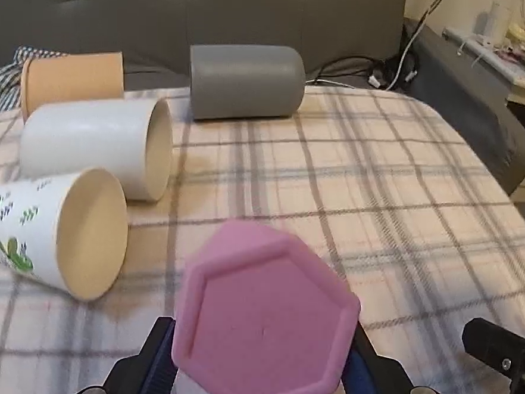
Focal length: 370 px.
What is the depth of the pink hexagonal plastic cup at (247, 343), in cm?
10.1
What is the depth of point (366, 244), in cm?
24.2
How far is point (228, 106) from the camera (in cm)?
31.3
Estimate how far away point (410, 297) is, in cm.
21.3
